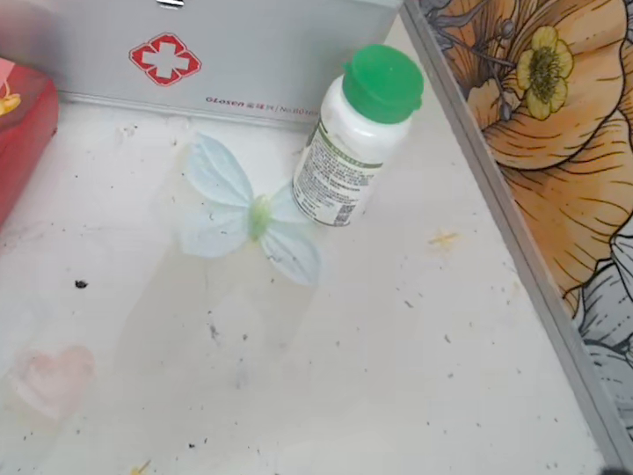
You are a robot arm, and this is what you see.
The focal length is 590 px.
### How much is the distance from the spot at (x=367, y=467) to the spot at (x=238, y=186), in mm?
164 mm

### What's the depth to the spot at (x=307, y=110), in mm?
386 mm

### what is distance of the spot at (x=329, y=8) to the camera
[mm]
314 mm

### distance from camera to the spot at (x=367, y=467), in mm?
315 mm

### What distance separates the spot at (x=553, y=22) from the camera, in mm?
443 mm

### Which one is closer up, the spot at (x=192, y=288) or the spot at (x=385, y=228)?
the spot at (x=192, y=288)

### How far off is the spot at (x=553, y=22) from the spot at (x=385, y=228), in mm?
209 mm

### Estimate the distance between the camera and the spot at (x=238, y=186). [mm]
367 mm

